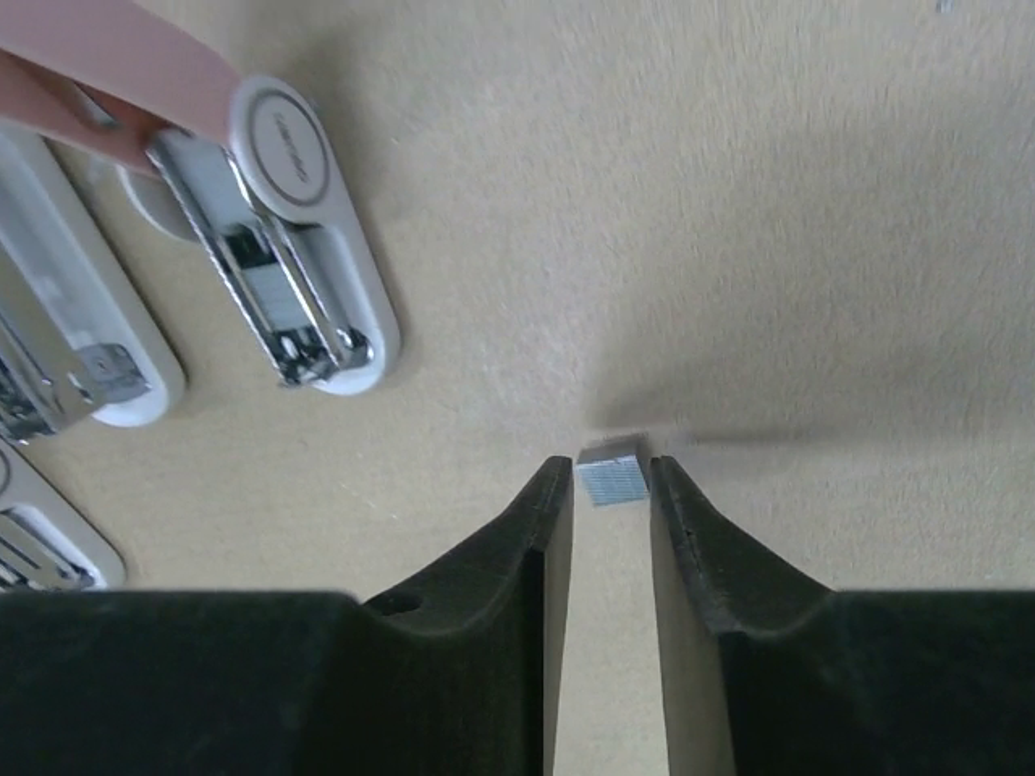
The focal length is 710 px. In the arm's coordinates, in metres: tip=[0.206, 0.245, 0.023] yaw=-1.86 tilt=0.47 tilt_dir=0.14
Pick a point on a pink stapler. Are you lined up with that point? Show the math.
Pink stapler: pixel (78, 68)
Going straight down, the gripper lands at: (619, 448)
Error right in the picture ≈ -0.066 m
Error up in the picture ≈ 0.079 m
Picture right, in the arm's axes = (cos(yaw), sin(yaw)) = (cos(-1.86), sin(-1.86)) = (-0.285, -0.958)
Picture up, in the arm's axes = (-sin(yaw), cos(yaw)) = (0.958, -0.285)
Move = error right * picture right + error up * picture up = -0.066 * (-0.285, -0.958) + 0.079 * (0.958, -0.285) = (0.094, 0.041) m
New position = tip + move = (0.206, 0.245) + (0.094, 0.041) = (0.300, 0.286) m
Length of the move = sqrt(0.094^2 + 0.041^2) = 0.103 m
Lined up (within 0.02 m)? 0.103 >= 0.02, so no
